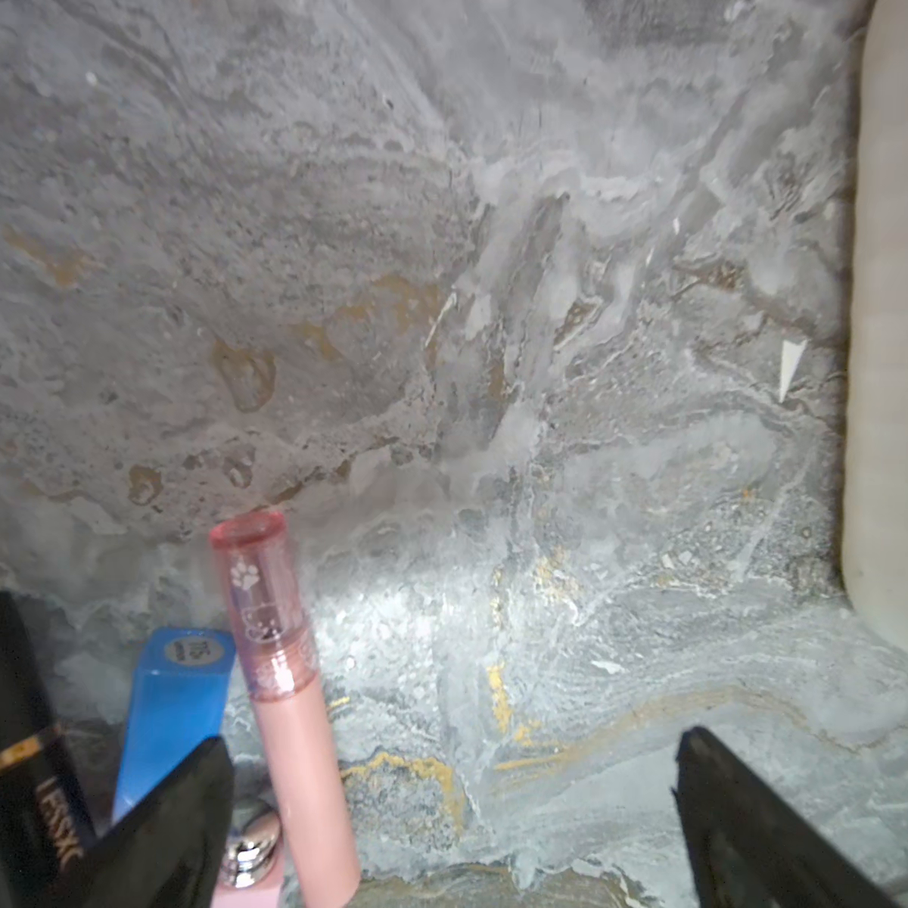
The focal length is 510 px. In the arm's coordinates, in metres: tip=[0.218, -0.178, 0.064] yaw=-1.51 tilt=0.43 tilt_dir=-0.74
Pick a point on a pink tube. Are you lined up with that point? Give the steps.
Pink tube: at (286, 707)
Where the gripper would land: (400, 626)
Offset right in the picture ≈ -0.030 m
Offset up in the picture ≈ -0.007 m
Picture right, in the arm's axes = (cos(yaw), sin(yaw)) = (cos(-1.51), sin(-1.51)) = (0.061, -0.998)
Picture up, in the arm's axes = (-sin(yaw), cos(yaw)) = (0.998, 0.061)
Move = offset right × picture right + offset up × picture up = -0.030 × (0.061, -0.998) + (-0.007) × (0.998, 0.061) = (-0.009, 0.030) m
Goal = tip + move = (0.218, -0.178) + (-0.009, 0.030) = (0.209, -0.148) m
Distance to move = √((-0.009)² + 0.030²) = 0.031 m
Lined up (within 0.02 m)? 0.031 ≥ 0.02, so no
